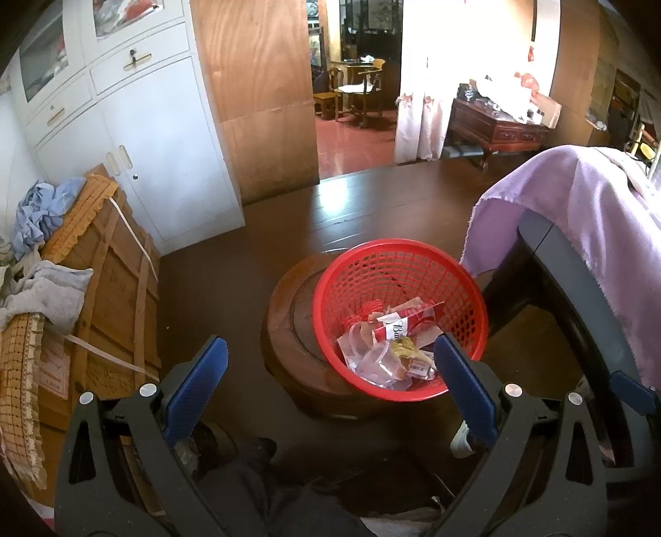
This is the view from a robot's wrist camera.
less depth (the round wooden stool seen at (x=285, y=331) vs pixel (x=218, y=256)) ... The round wooden stool seen at (x=285, y=331)
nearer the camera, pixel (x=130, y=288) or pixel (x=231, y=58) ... Pixel (x=130, y=288)
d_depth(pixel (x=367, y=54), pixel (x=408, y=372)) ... 222.6cm
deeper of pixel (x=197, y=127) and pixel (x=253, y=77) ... Pixel (x=253, y=77)
